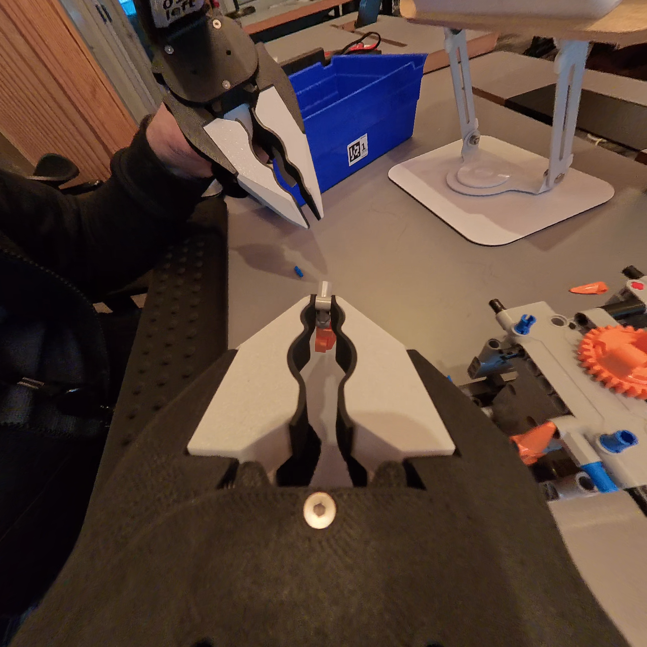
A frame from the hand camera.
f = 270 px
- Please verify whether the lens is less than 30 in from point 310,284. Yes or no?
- Yes.
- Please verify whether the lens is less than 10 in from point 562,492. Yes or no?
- Yes.
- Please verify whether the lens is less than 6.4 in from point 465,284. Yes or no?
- No.
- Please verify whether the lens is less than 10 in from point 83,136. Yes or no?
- No.
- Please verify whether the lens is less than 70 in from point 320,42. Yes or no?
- Yes.
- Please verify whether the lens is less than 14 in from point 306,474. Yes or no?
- Yes.
